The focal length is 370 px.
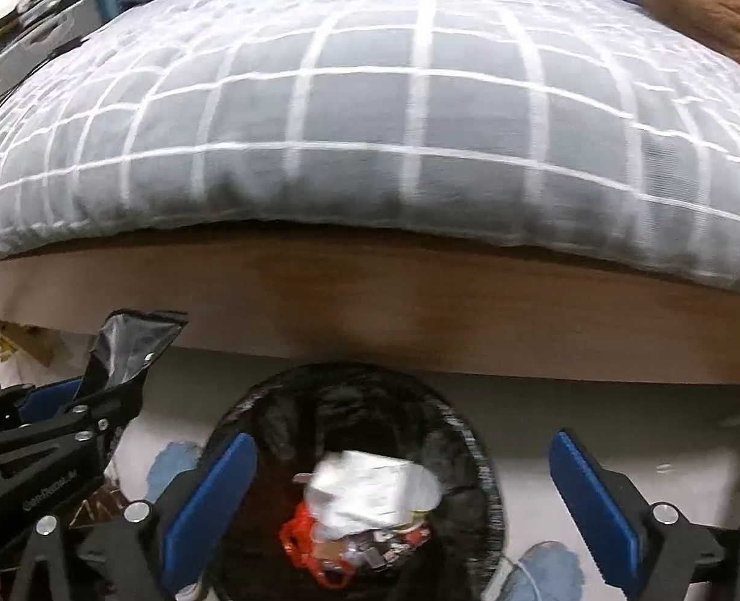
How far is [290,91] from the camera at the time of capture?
142mm

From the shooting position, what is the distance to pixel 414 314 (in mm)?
253

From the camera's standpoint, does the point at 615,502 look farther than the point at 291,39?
No

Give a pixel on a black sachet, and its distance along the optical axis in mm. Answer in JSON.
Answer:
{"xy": [130, 350], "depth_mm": 172}

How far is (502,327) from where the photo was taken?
251mm

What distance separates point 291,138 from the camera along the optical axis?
144mm

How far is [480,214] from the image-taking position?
148mm

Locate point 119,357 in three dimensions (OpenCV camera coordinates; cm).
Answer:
(-13.7, 2.7, 16.8)

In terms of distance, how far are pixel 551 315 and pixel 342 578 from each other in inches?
15.64

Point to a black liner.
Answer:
(470,422)

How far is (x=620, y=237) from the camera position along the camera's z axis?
14.2cm

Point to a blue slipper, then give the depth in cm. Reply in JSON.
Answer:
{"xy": [536, 592], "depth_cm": 35.1}

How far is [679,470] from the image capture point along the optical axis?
437 millimetres

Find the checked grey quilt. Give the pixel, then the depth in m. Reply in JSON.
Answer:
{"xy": [396, 138], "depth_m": 0.139}

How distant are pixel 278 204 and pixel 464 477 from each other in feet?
0.934

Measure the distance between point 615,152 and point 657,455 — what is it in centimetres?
60.5

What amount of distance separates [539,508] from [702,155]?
0.516 metres

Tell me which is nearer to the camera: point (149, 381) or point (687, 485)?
point (687, 485)

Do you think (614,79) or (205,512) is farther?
(614,79)

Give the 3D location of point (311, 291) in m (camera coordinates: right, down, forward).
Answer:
(-0.039, -0.006, 0.247)

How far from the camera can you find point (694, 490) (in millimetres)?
410
